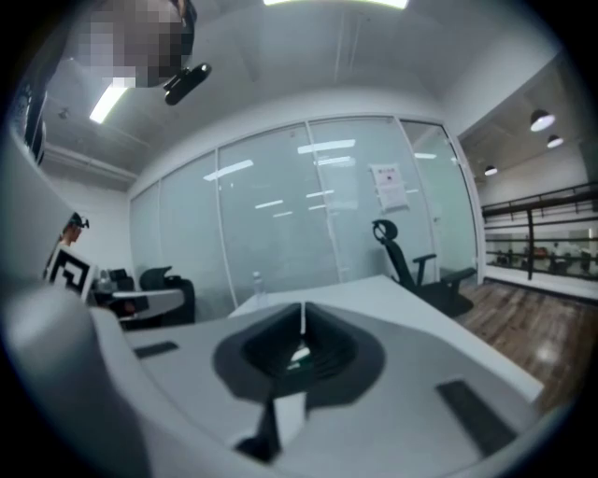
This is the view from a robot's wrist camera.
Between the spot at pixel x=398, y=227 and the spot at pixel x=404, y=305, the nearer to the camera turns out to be the spot at pixel x=404, y=305.
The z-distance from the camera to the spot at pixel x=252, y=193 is 134 centimetres.
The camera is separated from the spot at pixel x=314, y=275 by 126 centimetres.
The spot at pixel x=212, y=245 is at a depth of 137 centimetres.
